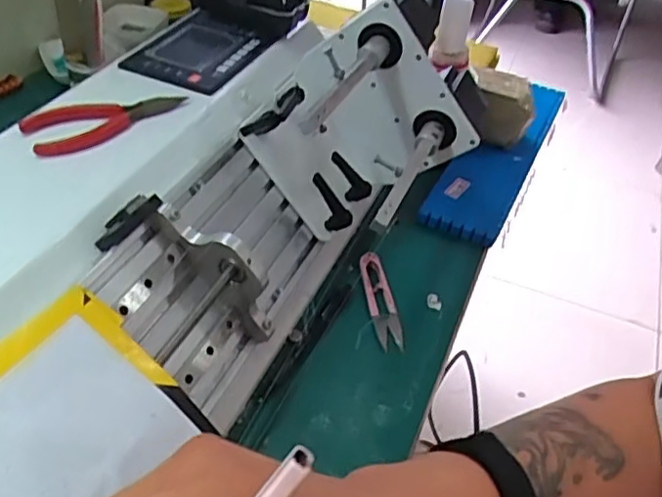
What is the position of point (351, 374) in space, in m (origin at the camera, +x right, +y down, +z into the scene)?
(0.016, 0.097, 0.489)

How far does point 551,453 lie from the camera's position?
1.144 feet

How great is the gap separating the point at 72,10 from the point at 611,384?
1.815 feet

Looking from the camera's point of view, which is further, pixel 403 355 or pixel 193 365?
pixel 403 355

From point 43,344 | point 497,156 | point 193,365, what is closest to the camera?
point 43,344

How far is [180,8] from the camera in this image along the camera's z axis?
90.5cm

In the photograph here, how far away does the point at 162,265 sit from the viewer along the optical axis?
1.345 ft

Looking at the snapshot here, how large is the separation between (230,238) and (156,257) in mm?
53

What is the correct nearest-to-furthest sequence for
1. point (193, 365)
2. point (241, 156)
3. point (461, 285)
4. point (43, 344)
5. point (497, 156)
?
point (43, 344), point (193, 365), point (241, 156), point (461, 285), point (497, 156)

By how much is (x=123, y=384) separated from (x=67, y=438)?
3.8 cm

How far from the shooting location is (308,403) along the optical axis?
1.510 ft

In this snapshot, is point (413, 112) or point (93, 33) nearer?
point (413, 112)

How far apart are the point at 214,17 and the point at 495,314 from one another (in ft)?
3.77

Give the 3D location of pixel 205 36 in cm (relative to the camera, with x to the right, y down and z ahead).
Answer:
(-11.5, -19.5, 58.2)

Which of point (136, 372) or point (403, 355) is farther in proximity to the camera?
point (403, 355)

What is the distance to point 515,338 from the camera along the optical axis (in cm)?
155.8

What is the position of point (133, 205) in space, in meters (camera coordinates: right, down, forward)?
(-0.124, -0.027, 0.395)

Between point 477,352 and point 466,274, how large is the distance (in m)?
1.00

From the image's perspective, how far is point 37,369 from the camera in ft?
1.03

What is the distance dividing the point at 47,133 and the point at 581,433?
406mm

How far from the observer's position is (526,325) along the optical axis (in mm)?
1573

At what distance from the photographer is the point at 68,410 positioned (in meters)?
0.31

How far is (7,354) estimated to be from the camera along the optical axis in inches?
12.21
